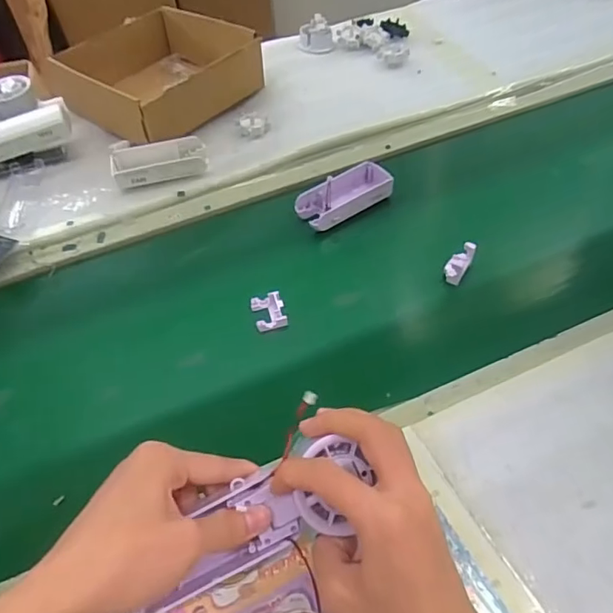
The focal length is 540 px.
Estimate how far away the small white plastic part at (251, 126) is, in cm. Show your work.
Edge pixels: (238, 125), (268, 125)
Real size ≈ 3.9 cm
Size in pixels = 268 - 238 = 30 px
Distance from the camera = focal length × real size / size in pixels = 540 × 3.9 / 30 = 70.2 cm
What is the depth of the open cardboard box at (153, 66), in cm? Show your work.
Edge pixels: (75, 112), (254, 30)
Real size ≈ 26.7 cm
Size in pixels = √((254 - 75)² + (112 - 30)²) = 197 px
Distance from the camera = focal length × real size / size in pixels = 540 × 26.7 / 197 = 73.2 cm
